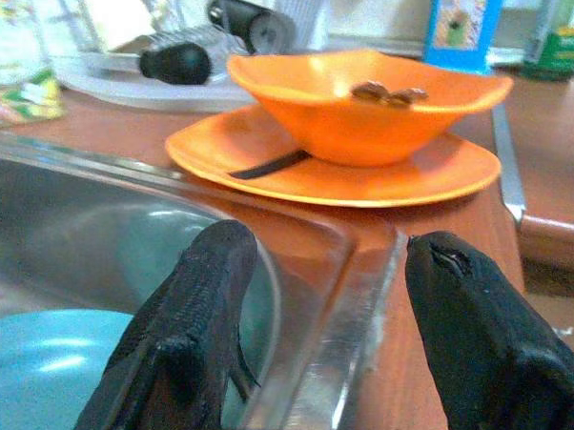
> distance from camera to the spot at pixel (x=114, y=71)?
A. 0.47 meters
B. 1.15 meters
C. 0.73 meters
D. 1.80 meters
A
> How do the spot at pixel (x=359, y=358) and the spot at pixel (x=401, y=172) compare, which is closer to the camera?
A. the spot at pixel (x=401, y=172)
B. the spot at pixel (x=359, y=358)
B
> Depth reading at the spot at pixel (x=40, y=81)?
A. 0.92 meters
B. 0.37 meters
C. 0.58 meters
B
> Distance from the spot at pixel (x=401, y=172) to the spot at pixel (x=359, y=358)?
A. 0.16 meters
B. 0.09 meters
A
